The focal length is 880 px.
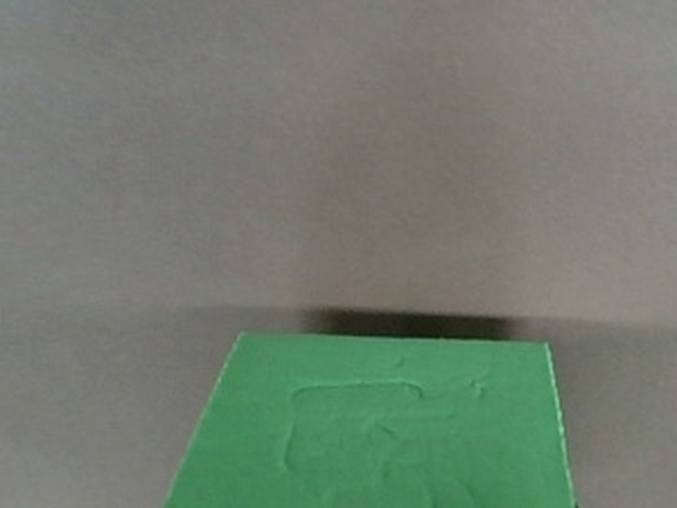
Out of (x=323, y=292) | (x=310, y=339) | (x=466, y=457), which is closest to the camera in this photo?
(x=466, y=457)

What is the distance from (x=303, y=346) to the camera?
0.165m

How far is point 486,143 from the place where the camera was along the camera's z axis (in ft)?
0.550

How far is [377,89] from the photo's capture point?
16.8 cm

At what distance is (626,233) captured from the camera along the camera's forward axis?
170 mm

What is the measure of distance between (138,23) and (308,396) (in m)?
0.079

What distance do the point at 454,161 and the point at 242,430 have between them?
66 mm

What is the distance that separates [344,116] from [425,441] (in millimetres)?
66

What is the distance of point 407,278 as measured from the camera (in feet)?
0.599

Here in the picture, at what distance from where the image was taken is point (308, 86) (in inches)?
6.69

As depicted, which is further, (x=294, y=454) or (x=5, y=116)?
(x=5, y=116)

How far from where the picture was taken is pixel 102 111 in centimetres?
18.0

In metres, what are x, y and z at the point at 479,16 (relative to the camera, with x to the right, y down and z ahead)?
(0.026, -0.044, 0.158)

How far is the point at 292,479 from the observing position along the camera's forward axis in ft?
0.433

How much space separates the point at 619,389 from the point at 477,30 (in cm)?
8.3

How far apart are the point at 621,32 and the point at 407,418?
0.261 feet

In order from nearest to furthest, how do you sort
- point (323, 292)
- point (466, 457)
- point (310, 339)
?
point (466, 457) → point (310, 339) → point (323, 292)

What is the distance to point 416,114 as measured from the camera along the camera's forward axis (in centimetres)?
16.8

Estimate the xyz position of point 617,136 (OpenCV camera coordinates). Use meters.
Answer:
(0.053, -0.023, 0.162)

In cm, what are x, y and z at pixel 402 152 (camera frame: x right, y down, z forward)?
(1.3, -2.0, 17.2)

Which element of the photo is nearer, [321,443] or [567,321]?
[321,443]

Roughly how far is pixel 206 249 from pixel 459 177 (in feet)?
0.183
